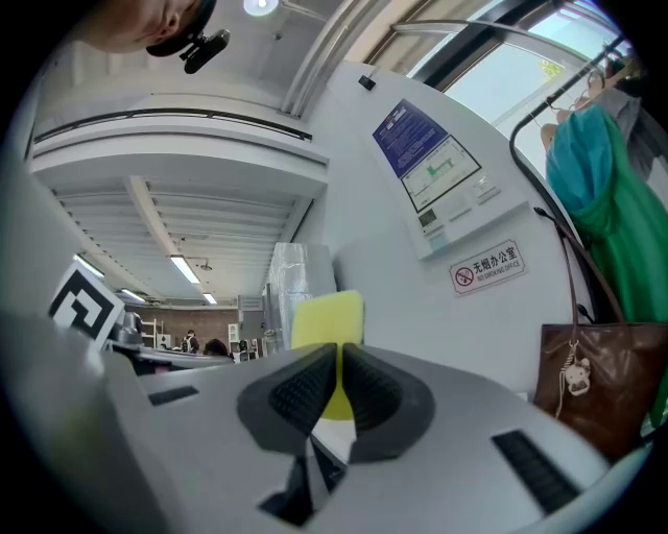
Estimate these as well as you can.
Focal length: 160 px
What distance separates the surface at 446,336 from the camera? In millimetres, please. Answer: 499 mm
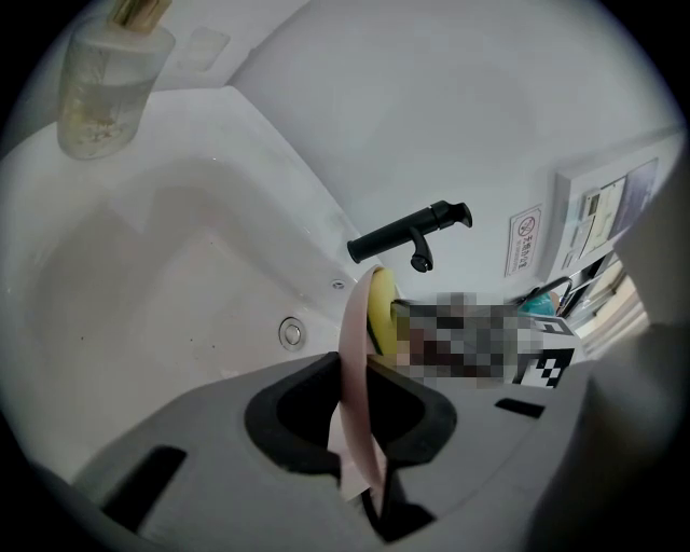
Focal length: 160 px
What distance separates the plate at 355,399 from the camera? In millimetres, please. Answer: 87 mm
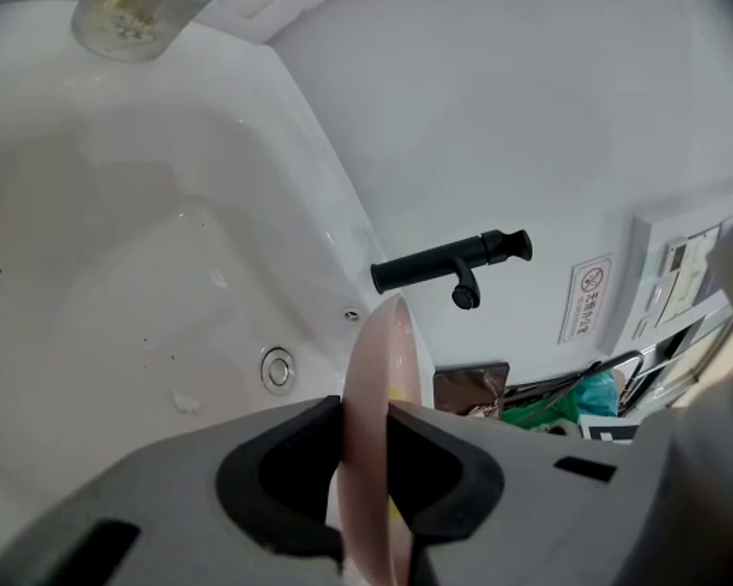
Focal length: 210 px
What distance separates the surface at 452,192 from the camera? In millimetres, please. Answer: 307 mm
